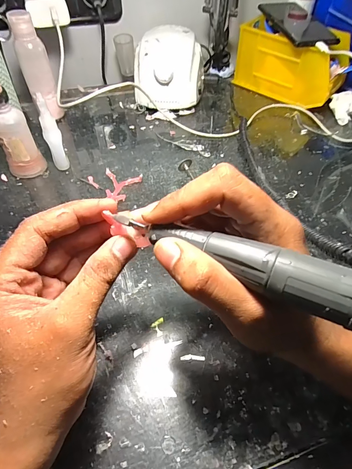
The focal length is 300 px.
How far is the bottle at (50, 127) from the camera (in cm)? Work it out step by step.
Edges: (36, 93), (67, 170)
True size ≈ 10.0 cm
Size in pixels = √((67 − 36)² + (170 − 93)²) = 83 px
Depth = focal length × true size ÷ size in pixels = 300 × 10.0 ÷ 83 = 36.1 cm
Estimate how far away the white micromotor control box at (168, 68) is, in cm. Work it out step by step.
Edges: (168, 25), (168, 110)
True size ≈ 13.8 cm
Size in pixels = 110 − 25 = 85 px
Depth = focal length × true size ÷ size in pixels = 300 × 13.8 ÷ 85 = 48.7 cm
